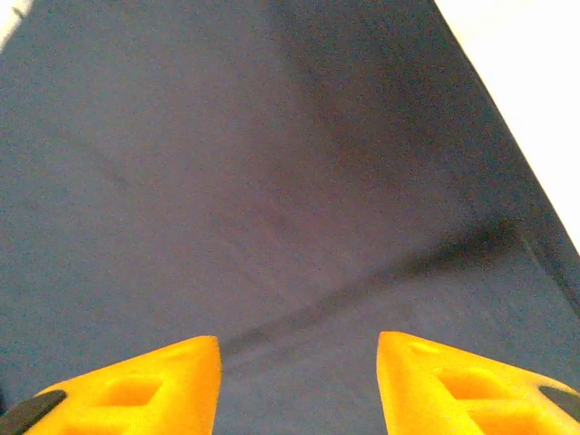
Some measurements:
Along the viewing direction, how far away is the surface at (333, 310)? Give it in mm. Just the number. 168
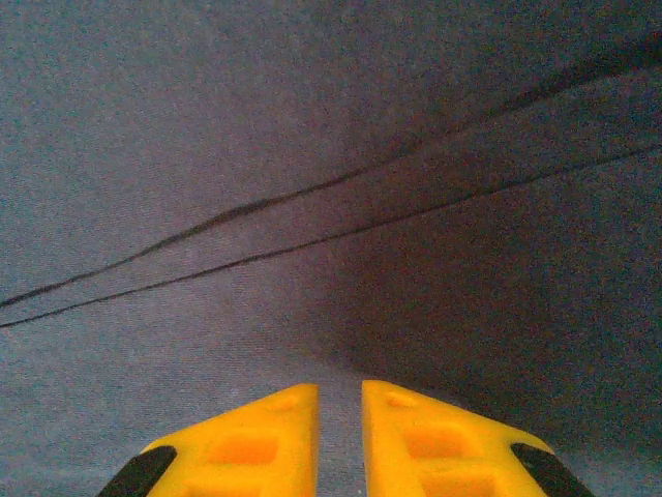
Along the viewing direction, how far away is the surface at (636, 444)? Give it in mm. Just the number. 88
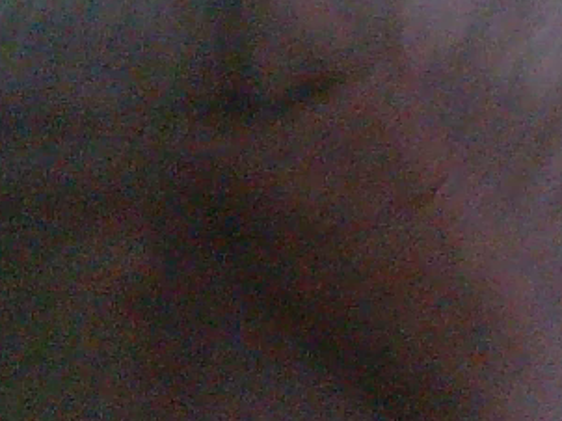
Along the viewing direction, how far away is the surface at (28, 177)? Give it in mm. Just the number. 130
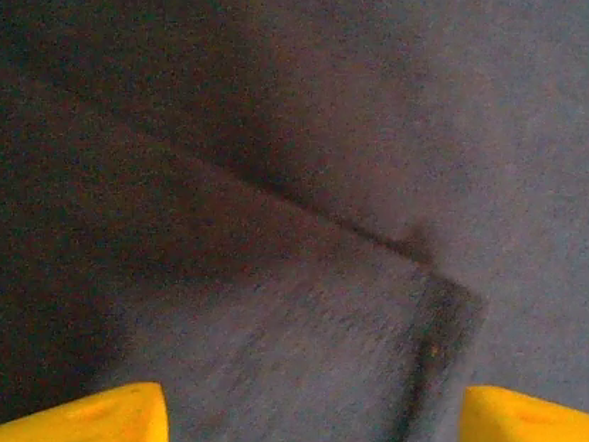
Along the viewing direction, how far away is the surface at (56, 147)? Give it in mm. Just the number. 103
